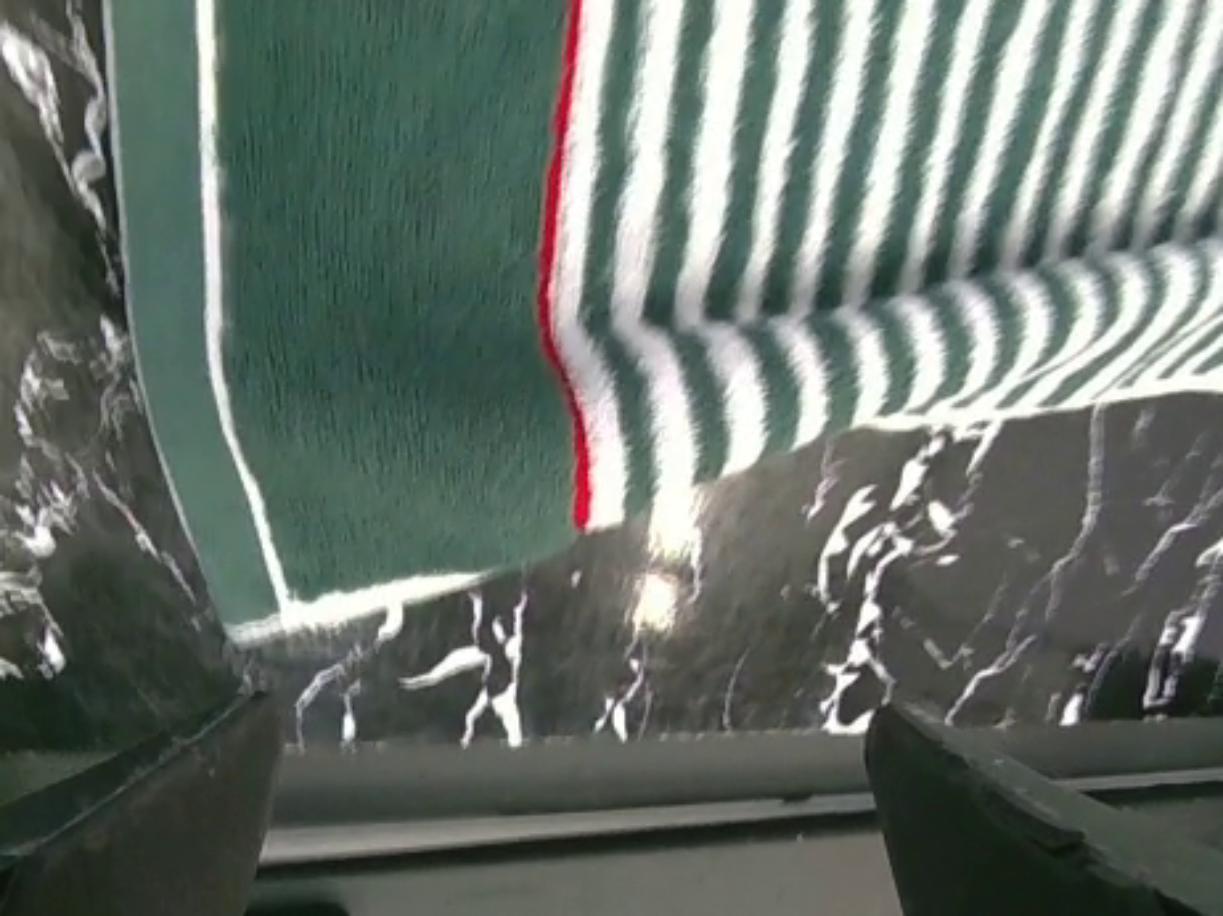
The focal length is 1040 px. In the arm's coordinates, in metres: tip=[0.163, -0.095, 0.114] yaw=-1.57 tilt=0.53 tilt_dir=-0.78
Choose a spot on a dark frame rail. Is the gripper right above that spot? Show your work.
Dark frame rail: at (610, 872)
Where the gripper would land: (406, 474)
Error right in the picture ≈ 0.058 m
Error up in the picture ≈ -0.148 m
Picture right, in the arm's axes = (cos(yaw), sin(yaw)) = (cos(-1.57), sin(-1.57)) = (0.001, -1.000)
Picture up, in the arm's axes = (-sin(yaw), cos(yaw)) = (1.000, 0.001)
Move = error right × picture right + error up × picture up = 0.058 × (0.001, -1.000) + (-0.148) × (1.000, 0.001) = (-0.148, -0.058) m
Goal = tip + move = (0.163, -0.095) + (-0.148, -0.058) = (0.015, -0.153) m
Distance to move = √((-0.148)² + (-0.058)²) = 0.159 m
Lined up (within 0.02 m)? 0.159 ≥ 0.02, so no
